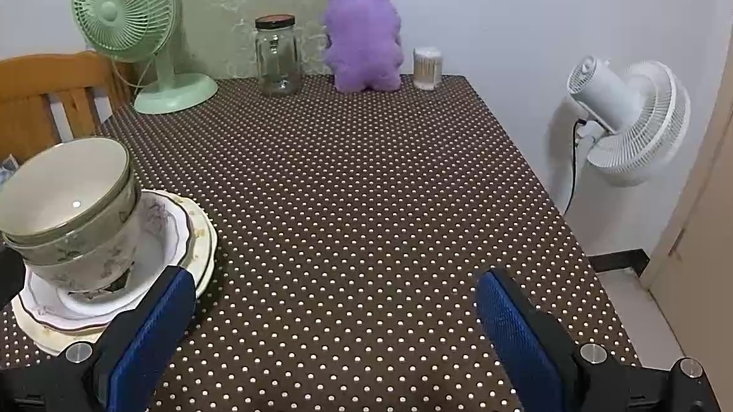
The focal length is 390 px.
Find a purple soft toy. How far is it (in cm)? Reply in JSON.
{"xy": [363, 55], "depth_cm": 64.7}
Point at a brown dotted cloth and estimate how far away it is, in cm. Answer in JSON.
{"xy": [335, 378], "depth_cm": 24.5}
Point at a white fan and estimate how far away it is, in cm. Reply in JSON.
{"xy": [641, 110], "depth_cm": 57.9}
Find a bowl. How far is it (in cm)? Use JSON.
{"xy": [58, 189], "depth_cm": 26.8}
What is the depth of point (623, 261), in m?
1.098
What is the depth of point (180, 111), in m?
0.651
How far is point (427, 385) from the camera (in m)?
0.234
